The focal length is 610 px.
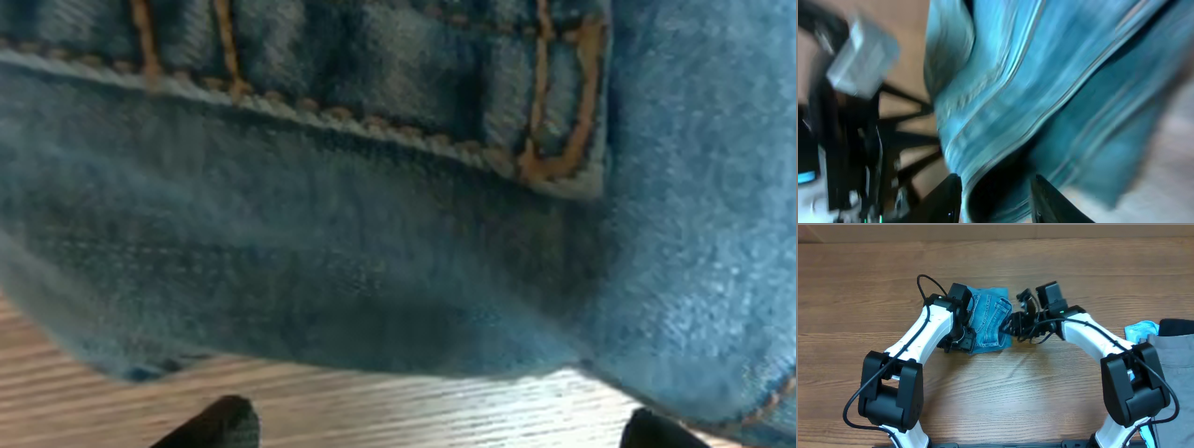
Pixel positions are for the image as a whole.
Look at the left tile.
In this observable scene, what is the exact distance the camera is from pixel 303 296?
131 mm

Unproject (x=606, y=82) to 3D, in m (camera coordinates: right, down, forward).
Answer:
(0.038, -0.026, 0.109)

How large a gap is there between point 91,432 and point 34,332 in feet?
0.109

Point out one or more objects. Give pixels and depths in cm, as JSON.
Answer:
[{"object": "stitched denim", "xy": [461, 158], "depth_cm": 11.6}]

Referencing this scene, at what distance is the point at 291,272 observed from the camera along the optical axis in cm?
12.8

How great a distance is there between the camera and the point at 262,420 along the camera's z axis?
163 mm

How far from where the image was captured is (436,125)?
0.115m

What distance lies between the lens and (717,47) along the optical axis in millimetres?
108

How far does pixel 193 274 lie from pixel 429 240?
0.049 metres

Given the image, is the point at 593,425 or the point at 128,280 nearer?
the point at 128,280

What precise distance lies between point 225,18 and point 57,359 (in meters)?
0.099

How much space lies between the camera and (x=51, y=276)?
0.131 m

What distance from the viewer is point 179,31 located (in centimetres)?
11.2

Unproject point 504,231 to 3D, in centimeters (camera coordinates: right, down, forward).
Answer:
(2.1, 0.1, 11.9)

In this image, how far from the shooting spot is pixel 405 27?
0.110 m

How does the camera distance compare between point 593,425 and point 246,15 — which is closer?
point 246,15

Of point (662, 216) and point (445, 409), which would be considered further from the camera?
point (445, 409)

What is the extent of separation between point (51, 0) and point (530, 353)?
0.378 feet
